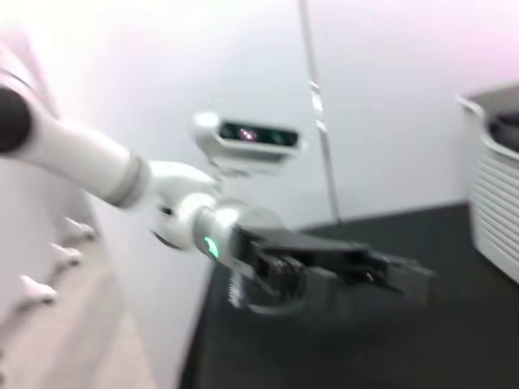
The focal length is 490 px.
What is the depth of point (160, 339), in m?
0.903
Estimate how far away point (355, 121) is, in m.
0.725
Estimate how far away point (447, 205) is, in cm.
75.8
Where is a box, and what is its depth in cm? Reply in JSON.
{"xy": [494, 179], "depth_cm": 53.3}
